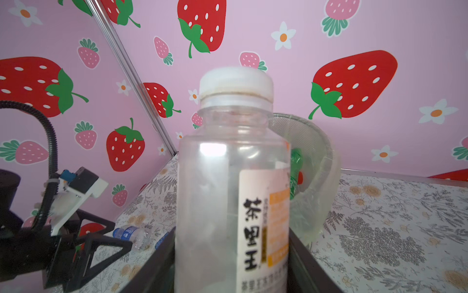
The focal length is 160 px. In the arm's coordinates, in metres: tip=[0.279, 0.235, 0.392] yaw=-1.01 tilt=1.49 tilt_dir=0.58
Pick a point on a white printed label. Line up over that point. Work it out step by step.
White printed label: at (264, 185)
Going straight down, the gripper lands at: (229, 236)
Error right in the image: about 0.025 m
Error up in the image: about -0.010 m, ignoring height (the point only appears above the landing spot because of the viewpoint)
Image right, in the arm's axes = (cos(yaw), sin(yaw)) = (cos(-1.01), sin(-1.01)) = (0.532, -0.847)
Image up, in the arm's axes = (-sin(yaw), cos(yaw)) = (0.847, 0.532)
Move = error right * image right + error up * image up = 0.025 * (0.532, -0.847) + (-0.010) * (0.847, 0.532) = (0.005, -0.026) m
Target = tip + move = (0.279, 0.235) + (0.005, -0.026) = (0.284, 0.209) m
Length of the move = sqrt(0.005^2 + (-0.026)^2) = 0.026 m
Lined up to begin with (within 0.02 m)? 0.026 >= 0.02, so no
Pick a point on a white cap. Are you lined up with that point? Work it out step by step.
White cap: at (229, 80)
Going straight down, the gripper lands at: (229, 236)
Error right in the image: about 0.019 m
Error up in the image: about 0.020 m
Image right, in the arm's axes = (cos(yaw), sin(yaw)) = (cos(-1.01), sin(-1.01)) = (0.532, -0.847)
Image up, in the arm's axes = (-sin(yaw), cos(yaw)) = (0.847, 0.532)
Move = error right * image right + error up * image up = 0.019 * (0.532, -0.847) + 0.020 * (0.847, 0.532) = (0.027, -0.005) m
Target = tip + move = (0.279, 0.235) + (0.027, -0.005) = (0.306, 0.230) m
Length of the move = sqrt(0.027^2 + (-0.005)^2) = 0.027 m
Lined up (within 0.02 m)? 0.027 >= 0.02, so no
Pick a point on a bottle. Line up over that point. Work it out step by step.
Bottle: at (233, 182)
Going straight down, the gripper lands at: (229, 236)
Error right in the image: about 0.013 m
Error up in the image: about -0.009 m, ignoring height (the point only appears above the landing spot because of the viewpoint)
Image right, in the arm's axes = (cos(yaw), sin(yaw)) = (cos(-1.01), sin(-1.01)) = (0.532, -0.847)
Image up, in the arm's axes = (-sin(yaw), cos(yaw)) = (0.847, 0.532)
Move = error right * image right + error up * image up = 0.013 * (0.532, -0.847) + (-0.009) * (0.847, 0.532) = (-0.001, -0.016) m
Target = tip + move = (0.279, 0.235) + (-0.001, -0.016) = (0.278, 0.219) m
Length of the move = sqrt((-0.001)^2 + (-0.016)^2) = 0.016 m
Lined up to begin with (within 0.02 m)? 0.016 < 0.02, so yes
